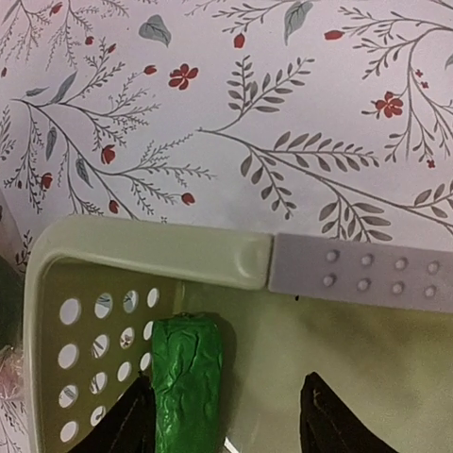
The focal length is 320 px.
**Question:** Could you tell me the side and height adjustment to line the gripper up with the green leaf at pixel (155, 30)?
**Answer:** left 0.043 m / up 0.123 m

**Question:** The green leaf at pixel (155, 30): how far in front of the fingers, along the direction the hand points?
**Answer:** 0.145 m

